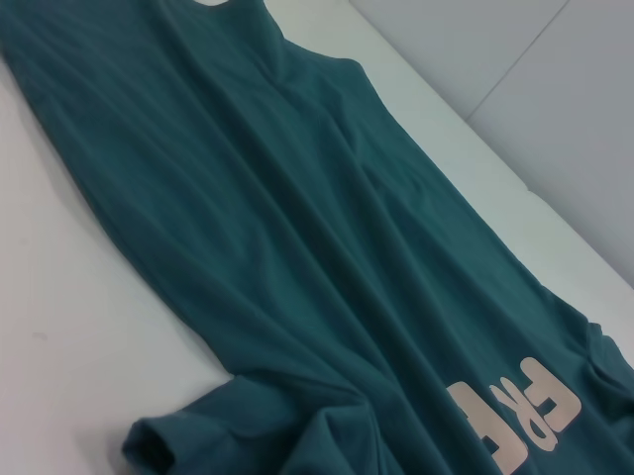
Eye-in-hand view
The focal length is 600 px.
the surface at (x=26, y=340) vs the surface at (x=162, y=243) closest = surface at (x=26, y=340)
the surface at (x=541, y=69) vs the surface at (x=96, y=34) closest = surface at (x=96, y=34)
the surface at (x=602, y=287) vs the surface at (x=210, y=371) closest = surface at (x=210, y=371)
